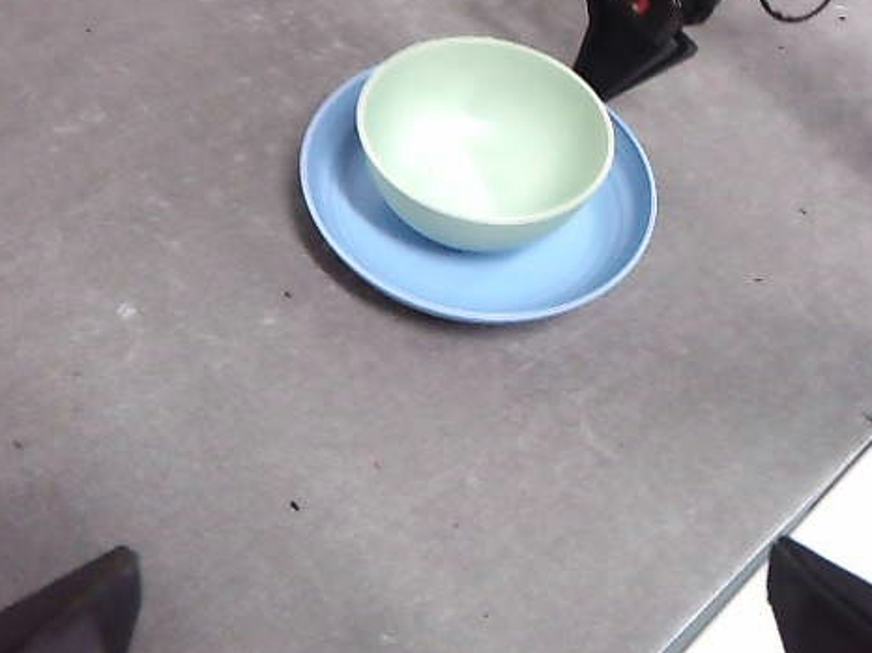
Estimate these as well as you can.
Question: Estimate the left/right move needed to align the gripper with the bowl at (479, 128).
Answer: Best guess: 1.3 centimetres to the right.

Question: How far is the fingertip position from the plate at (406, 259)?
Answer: Close to 35.9 centimetres.

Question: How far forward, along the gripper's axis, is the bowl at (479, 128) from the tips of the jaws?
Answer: It's 44.8 centimetres.

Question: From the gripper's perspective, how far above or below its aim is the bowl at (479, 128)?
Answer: Shift 2.2 centimetres up to line up.

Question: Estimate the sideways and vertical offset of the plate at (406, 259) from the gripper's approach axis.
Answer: Go 2.9 centimetres to the left and 4.0 centimetres down.

